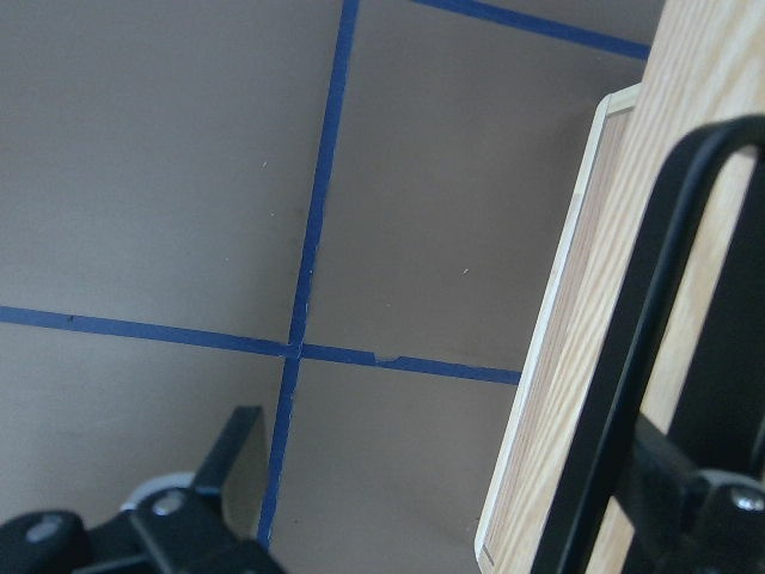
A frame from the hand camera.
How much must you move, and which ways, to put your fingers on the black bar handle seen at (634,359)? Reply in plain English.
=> I can touch the black bar handle seen at (634,359) with my fingertips by moving 4.2 cm right, 2.9 cm up and 3.0 cm back.
